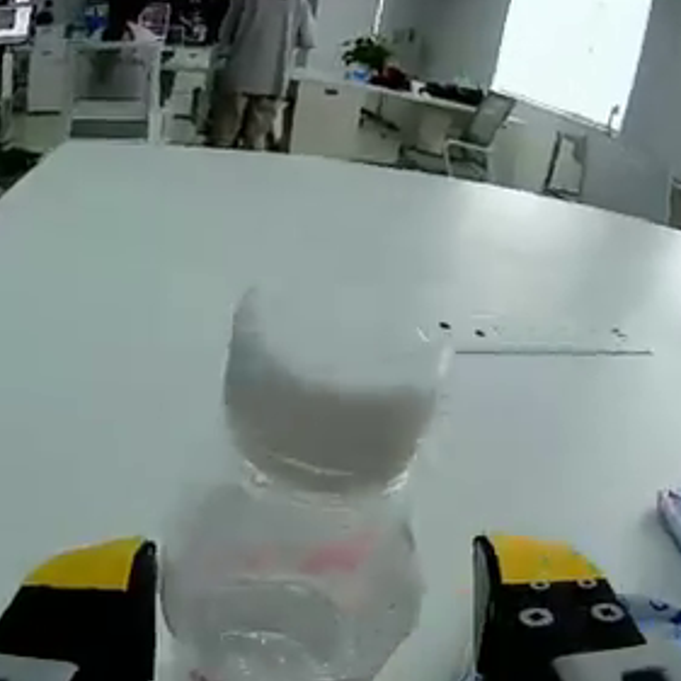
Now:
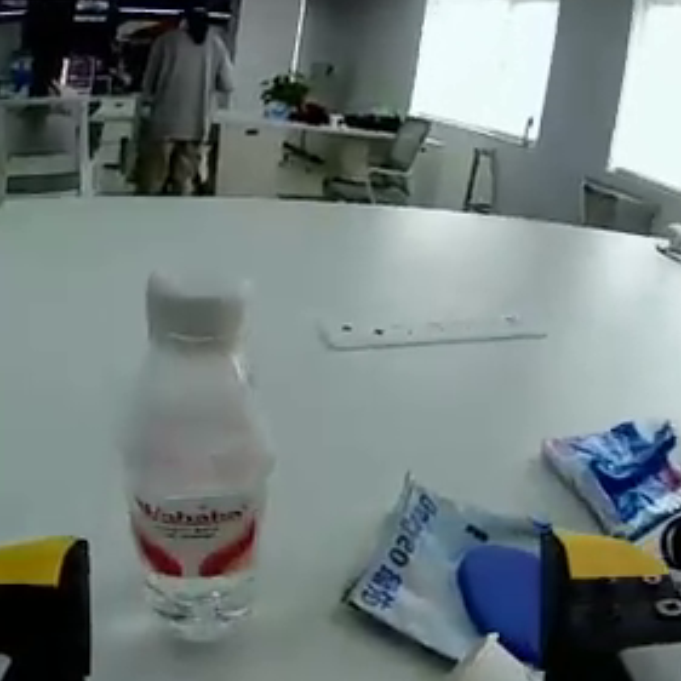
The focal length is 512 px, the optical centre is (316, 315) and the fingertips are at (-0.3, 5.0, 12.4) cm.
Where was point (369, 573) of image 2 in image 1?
[469, 679]
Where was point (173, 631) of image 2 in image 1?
out of view
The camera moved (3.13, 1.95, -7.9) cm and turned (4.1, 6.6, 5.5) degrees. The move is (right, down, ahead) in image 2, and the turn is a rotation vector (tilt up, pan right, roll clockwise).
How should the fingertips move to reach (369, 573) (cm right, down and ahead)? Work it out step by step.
Match in image 1: (469, 679)
Lens distortion: too large to triangulate
Depth by eye ≈ 24.0 cm
Right of the camera ≈ 2.8 cm
Down from the camera ≈ 13.3 cm
Offset = (right, down, depth) - fingertips = (2.8, 13.3, 24.0) - (-0.3, 5.0, 12.4) = (3.1, 8.3, 11.6) cm
Between the fingers? no
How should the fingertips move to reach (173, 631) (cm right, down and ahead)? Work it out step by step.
Match in image 1: out of view, so can't triangulate
Depth by eye ≈ 20.0 cm
Right of the camera ≈ -6.7 cm
Down from the camera ≈ 14.8 cm
Offset = (right, down, depth) - fingertips = (-6.7, 14.8, 20.0) - (-0.3, 5.0, 12.4) = (-6.4, 9.8, 7.6) cm
Between the fingers? no
